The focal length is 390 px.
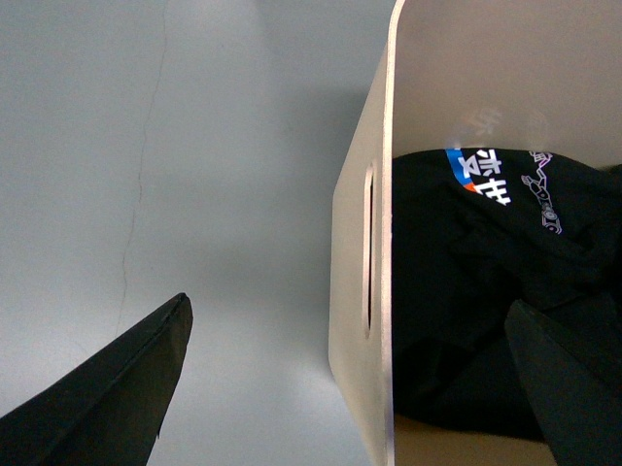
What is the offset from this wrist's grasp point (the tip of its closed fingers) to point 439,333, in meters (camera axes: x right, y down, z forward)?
(0.091, 0.052, 0.197)

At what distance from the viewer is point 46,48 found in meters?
0.386

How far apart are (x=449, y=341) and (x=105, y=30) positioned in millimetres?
442

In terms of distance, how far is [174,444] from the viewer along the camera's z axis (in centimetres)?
31.8

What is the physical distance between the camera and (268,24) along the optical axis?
1.330 feet

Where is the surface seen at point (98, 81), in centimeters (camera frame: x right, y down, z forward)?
(-21.1, -15.7, 38.2)

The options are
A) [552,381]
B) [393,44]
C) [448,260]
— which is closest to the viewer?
[552,381]

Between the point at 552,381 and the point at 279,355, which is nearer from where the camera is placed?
the point at 552,381

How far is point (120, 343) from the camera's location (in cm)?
7.7

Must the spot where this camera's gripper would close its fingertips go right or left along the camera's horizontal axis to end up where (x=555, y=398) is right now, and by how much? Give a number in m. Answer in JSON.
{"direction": "right", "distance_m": 0.044}

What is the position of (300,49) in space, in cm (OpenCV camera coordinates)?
(-1.0, -19.6, 40.0)

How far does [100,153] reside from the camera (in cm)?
36.7

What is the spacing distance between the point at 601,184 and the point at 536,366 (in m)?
0.302

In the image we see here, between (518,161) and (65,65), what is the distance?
436 mm

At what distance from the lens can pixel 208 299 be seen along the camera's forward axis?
34.3 cm

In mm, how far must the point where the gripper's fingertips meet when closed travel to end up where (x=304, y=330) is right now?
247

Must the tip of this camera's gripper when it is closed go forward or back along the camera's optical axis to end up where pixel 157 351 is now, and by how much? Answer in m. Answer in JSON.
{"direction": "back", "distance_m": 0.021}

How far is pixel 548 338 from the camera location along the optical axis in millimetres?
84

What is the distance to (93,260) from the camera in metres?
0.346

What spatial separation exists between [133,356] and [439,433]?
0.257 meters

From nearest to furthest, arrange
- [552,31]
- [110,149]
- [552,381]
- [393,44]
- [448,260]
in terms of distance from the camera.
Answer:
[552,381], [393,44], [552,31], [448,260], [110,149]

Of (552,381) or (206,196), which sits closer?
(552,381)

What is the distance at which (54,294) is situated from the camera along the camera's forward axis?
1.113 ft

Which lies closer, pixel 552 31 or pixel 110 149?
pixel 552 31

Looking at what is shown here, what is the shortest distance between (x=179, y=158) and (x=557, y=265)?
1.140ft

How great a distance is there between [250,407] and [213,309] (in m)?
0.089

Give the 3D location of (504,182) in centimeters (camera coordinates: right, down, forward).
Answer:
(17.0, -5.0, 33.9)
